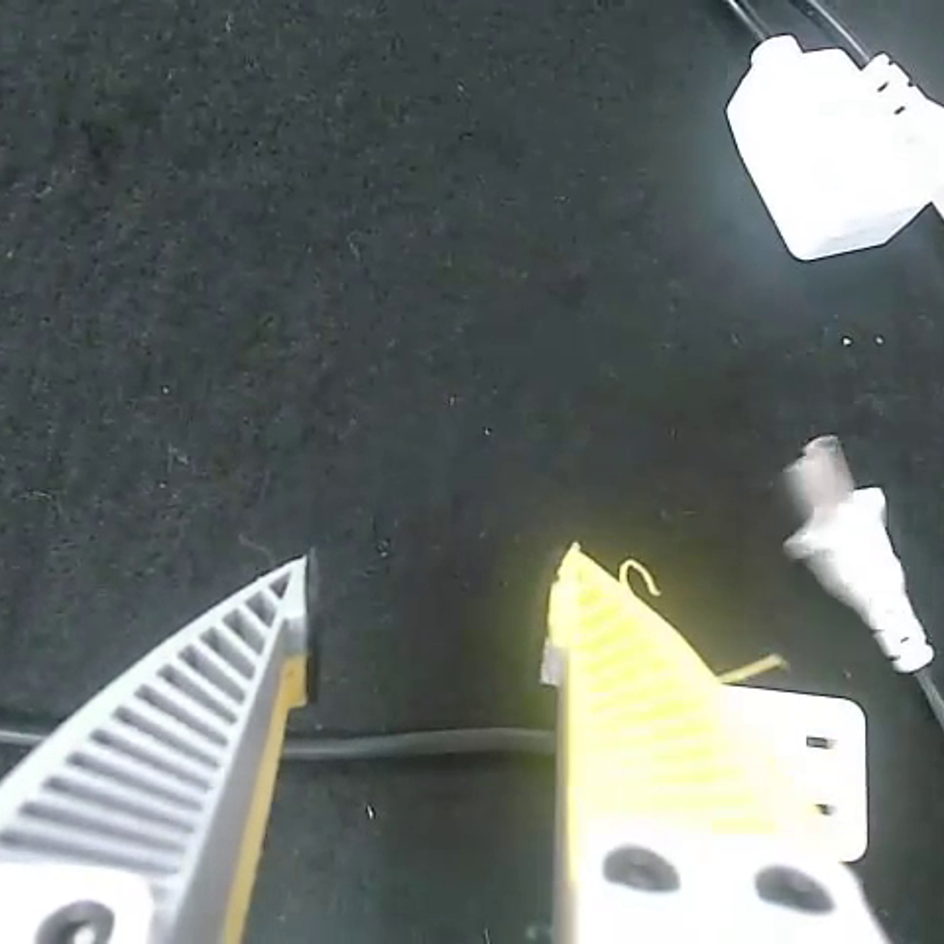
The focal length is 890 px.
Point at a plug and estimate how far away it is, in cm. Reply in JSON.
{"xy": [854, 549], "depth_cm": 19.9}
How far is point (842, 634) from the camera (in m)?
0.196
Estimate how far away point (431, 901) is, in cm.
16.7
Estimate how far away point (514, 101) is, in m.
0.226
